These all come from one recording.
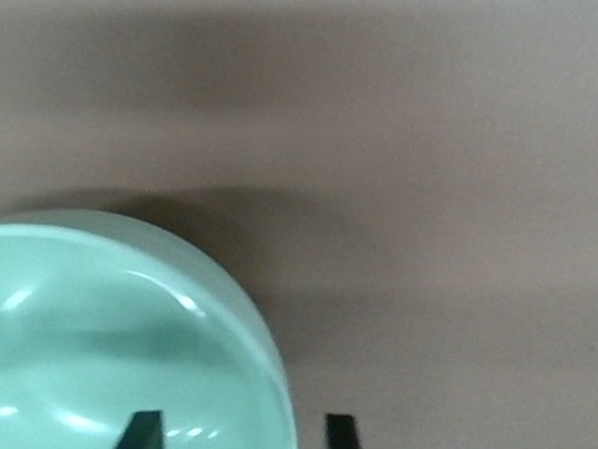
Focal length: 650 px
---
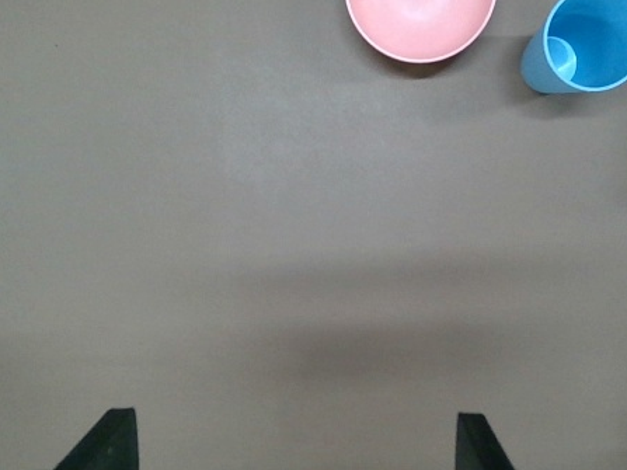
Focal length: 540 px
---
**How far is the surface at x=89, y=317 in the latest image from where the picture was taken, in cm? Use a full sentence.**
The surface at x=89, y=317 in the latest image appears at a camera distance of 58.3 cm.

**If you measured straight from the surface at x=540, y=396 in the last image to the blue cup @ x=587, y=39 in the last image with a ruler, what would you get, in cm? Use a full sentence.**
A string stretched from the surface at x=540, y=396 in the last image to the blue cup @ x=587, y=39 in the last image would measure 35.7 cm.

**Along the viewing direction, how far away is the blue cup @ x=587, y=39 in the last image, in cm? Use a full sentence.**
The blue cup @ x=587, y=39 in the last image lies at roughly 48.7 cm from the camera.

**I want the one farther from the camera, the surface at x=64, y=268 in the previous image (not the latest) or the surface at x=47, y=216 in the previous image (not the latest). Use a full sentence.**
Between the surface at x=47, y=216 in the previous image (not the latest) and the surface at x=64, y=268 in the previous image (not the latest), the one that lies farther from the camera is the surface at x=64, y=268 in the previous image (not the latest).

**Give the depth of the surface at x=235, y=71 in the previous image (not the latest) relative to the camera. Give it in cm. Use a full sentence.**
Measured from the camera, the surface at x=235, y=71 in the previous image (not the latest) is 19.2 cm away.

